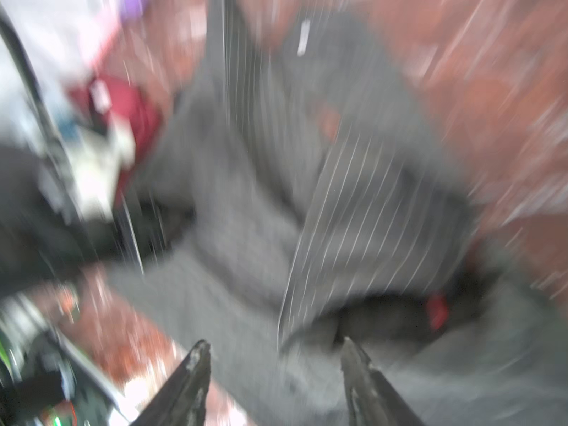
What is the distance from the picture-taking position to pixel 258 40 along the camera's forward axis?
34.8cm

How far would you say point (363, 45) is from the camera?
0.298m

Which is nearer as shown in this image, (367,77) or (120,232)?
(120,232)

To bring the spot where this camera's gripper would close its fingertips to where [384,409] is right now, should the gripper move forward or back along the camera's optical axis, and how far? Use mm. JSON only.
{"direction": "back", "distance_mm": 33}

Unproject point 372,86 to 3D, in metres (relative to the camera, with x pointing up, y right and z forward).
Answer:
(0.138, 0.103, 0.286)

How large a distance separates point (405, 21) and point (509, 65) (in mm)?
115

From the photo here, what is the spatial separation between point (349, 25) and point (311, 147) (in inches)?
6.42

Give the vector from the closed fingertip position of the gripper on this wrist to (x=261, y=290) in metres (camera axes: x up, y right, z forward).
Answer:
(-0.033, -0.022, 0.183)

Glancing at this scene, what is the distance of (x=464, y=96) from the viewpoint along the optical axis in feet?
0.838

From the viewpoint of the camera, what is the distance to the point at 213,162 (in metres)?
0.330

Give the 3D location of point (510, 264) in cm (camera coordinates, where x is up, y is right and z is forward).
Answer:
(-4.2, 20.0, 22.1)

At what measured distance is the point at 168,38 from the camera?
0.410m

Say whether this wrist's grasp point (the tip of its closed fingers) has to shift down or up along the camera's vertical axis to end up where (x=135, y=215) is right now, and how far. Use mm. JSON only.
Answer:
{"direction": "up", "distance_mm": 49}

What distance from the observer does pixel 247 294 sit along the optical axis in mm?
282

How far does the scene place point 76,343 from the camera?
35.4 cm

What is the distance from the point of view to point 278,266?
0.277 metres

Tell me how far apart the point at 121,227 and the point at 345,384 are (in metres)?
0.220

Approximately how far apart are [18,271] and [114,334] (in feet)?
0.746

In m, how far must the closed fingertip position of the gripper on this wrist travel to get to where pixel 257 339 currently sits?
0.191

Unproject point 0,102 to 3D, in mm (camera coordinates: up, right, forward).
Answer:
(188, -515, 410)

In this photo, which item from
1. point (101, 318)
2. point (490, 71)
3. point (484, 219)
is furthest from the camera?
point (101, 318)

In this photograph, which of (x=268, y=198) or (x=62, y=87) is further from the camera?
(x=62, y=87)

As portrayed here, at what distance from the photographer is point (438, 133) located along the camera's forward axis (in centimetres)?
25.6

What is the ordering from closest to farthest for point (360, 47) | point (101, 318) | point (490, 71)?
point (490, 71) < point (360, 47) < point (101, 318)

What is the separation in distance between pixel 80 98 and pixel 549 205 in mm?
658

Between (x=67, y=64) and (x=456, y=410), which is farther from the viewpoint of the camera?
(x=67, y=64)

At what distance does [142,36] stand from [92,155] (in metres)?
0.331
